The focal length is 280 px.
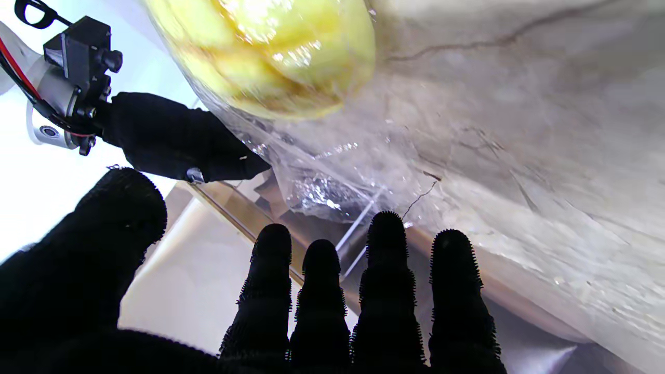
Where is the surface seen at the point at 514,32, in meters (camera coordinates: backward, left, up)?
(-0.078, -0.053, 0.046)

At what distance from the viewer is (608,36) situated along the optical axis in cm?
6.4

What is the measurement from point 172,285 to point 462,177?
0.980m

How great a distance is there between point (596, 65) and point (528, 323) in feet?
1.678

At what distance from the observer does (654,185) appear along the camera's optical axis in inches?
3.58

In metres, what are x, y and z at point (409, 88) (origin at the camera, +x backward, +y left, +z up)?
(-0.136, -0.041, 0.052)

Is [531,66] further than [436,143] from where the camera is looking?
No

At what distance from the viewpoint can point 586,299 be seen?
24.8 centimetres

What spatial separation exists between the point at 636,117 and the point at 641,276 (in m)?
0.126

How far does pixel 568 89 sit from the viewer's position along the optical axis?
8.2 centimetres

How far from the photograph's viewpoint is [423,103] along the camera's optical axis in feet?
0.463

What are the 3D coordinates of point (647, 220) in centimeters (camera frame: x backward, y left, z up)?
(-10.7, -12.5, -0.9)

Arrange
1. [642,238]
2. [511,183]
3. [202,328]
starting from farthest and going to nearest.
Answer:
[202,328] > [511,183] > [642,238]

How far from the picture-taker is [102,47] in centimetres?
22.3

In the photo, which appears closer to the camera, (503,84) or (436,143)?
(503,84)

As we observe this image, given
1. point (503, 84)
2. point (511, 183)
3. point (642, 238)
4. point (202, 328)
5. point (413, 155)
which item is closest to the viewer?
point (503, 84)

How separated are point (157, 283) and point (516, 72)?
112.9cm

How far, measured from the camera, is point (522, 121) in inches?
4.19

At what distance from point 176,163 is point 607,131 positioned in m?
0.294

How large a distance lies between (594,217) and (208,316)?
2.799ft

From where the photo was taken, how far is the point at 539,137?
0.108m

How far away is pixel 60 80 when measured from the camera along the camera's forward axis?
0.734 ft

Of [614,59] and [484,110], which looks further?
[484,110]
